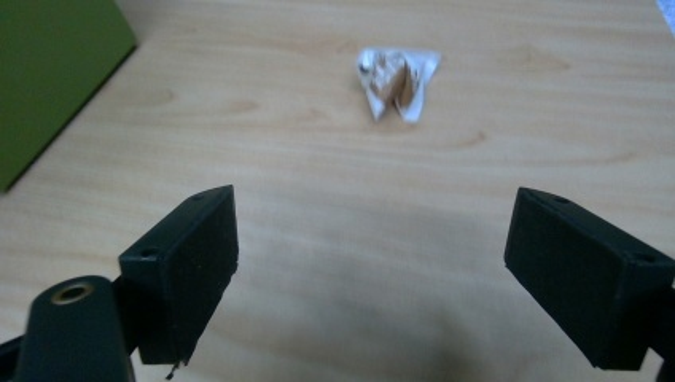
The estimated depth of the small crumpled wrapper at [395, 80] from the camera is 6 inches.
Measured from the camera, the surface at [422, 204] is 6 inches away.
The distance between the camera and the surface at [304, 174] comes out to 6 inches.
